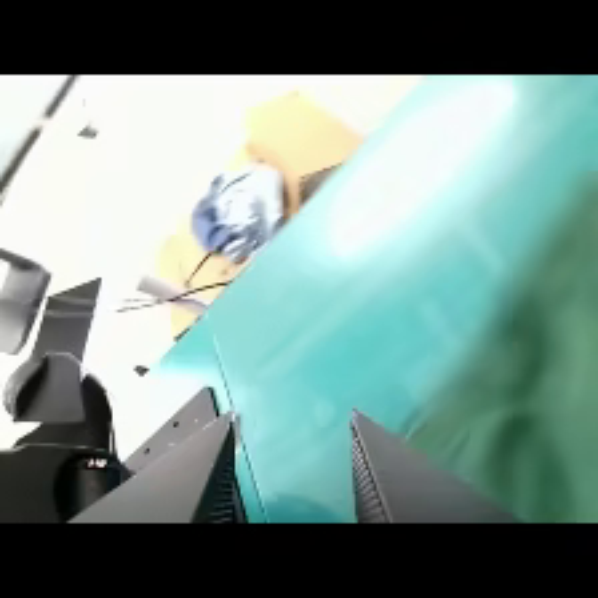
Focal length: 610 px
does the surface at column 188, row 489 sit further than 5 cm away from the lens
Yes
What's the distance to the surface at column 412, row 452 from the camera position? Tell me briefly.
Maybe 13.3 cm.
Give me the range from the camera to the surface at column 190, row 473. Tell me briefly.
12.5 cm or so.
